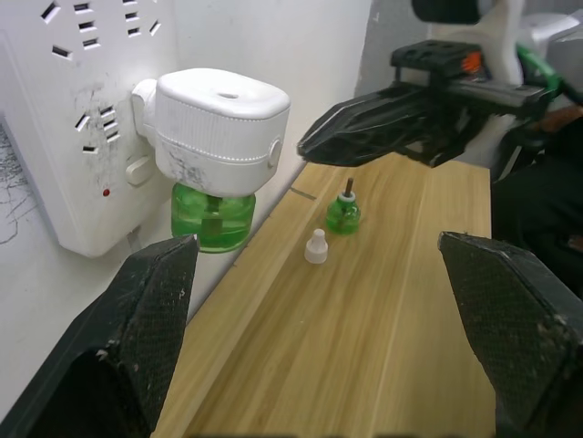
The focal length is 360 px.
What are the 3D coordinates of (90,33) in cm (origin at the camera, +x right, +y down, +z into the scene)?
(-7.6, -6.9, 13.7)

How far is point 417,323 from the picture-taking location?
0.362 m

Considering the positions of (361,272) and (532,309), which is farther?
(361,272)

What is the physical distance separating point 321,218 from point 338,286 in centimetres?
11.0

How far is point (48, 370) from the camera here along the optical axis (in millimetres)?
56

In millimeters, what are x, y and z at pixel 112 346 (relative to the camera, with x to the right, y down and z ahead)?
(-29, 21, 58)

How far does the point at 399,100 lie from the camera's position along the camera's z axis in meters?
0.169

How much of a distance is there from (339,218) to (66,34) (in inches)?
14.19

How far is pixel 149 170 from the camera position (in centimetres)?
18.8

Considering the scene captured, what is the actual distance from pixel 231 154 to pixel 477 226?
0.436m

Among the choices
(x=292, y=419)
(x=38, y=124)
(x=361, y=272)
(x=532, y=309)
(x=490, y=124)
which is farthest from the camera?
(x=361, y=272)

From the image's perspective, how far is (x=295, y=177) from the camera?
552mm

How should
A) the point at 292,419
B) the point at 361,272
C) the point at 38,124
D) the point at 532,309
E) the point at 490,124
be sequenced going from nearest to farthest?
the point at 532,309 < the point at 38,124 < the point at 490,124 < the point at 292,419 < the point at 361,272

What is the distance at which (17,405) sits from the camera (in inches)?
2.14

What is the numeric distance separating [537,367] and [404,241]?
394 mm

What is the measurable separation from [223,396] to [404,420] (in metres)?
0.153

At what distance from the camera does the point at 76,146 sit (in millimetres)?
147

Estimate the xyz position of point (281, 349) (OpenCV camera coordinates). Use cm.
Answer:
(-0.6, 12.6, 33.6)

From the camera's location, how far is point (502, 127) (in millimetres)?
191

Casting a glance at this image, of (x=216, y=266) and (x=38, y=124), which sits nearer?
(x=38, y=124)

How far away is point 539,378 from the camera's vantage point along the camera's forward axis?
0.208 feet

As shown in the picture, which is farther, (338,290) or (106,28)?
(338,290)

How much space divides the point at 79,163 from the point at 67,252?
0.064 m
